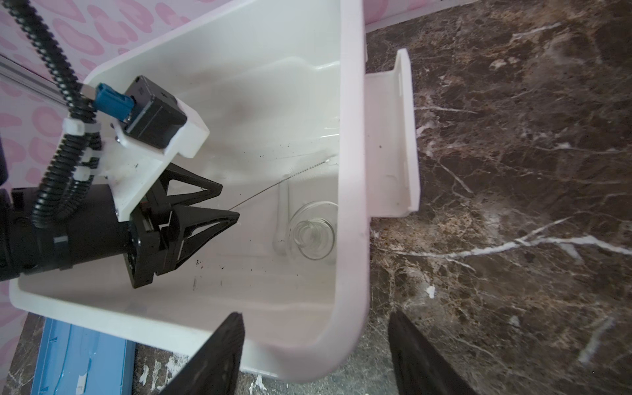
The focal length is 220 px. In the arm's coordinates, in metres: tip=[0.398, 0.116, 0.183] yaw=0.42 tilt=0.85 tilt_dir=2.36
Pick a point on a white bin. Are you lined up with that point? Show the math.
White bin: pixel (264, 63)
Where the gripper would land if lowered vertically: (314, 323)
Error right in the picture: about -0.066 m
Error up in the picture: about 0.203 m
Picture right, in the arm's axes = (cos(yaw), sin(yaw)) = (cos(0.42), sin(0.42)) = (0.913, 0.408)
Picture up, in the arm's axes = (-sin(yaw), cos(yaw)) = (-0.408, 0.913)
Move = error right * picture right + error up * picture up = -0.066 * (0.913, 0.408) + 0.203 * (-0.408, 0.913) = (-0.143, 0.158) m
New position = tip + move = (0.398, 0.116) + (-0.143, 0.158) = (0.255, 0.274) m
Length of the move = sqrt((-0.143)^2 + 0.158^2) = 0.213 m
Lined up (within 0.02 m)? 0.213 >= 0.02, so no
